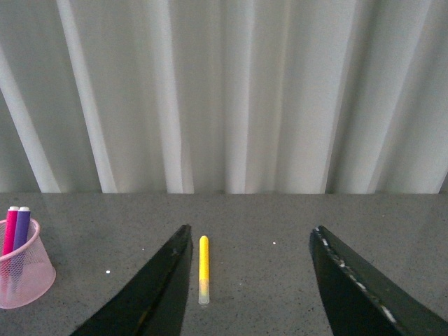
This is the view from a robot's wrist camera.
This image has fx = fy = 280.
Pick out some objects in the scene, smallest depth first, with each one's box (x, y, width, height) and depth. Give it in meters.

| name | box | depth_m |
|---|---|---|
| pink mesh pen holder | [0, 218, 56, 91] | 0.375 |
| purple marker | [13, 206, 18, 45] | 0.400 |
| pink marker | [3, 206, 16, 49] | 0.401 |
| yellow marker | [199, 236, 10, 68] | 0.430 |
| white curtain | [0, 0, 448, 193] | 0.544 |

